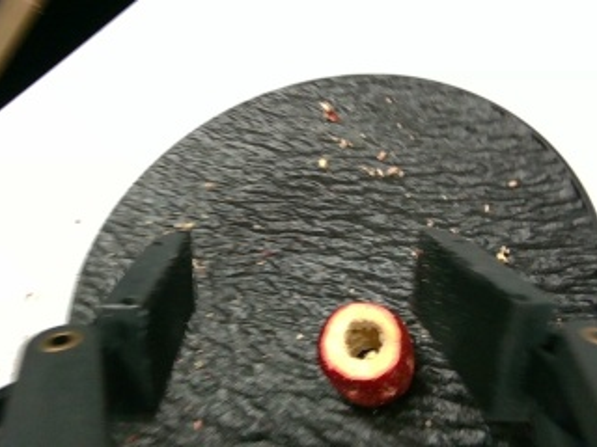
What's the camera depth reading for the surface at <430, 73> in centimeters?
roughly 23.2 cm
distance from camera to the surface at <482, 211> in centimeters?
roughly 15.6 cm
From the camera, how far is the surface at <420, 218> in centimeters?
roughly 16.6 cm
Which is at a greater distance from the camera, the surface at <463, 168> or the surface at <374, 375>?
the surface at <463, 168>
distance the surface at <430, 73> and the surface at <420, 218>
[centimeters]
roughly 10.8 cm
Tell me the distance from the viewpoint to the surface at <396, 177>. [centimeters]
roughly 18.1 cm
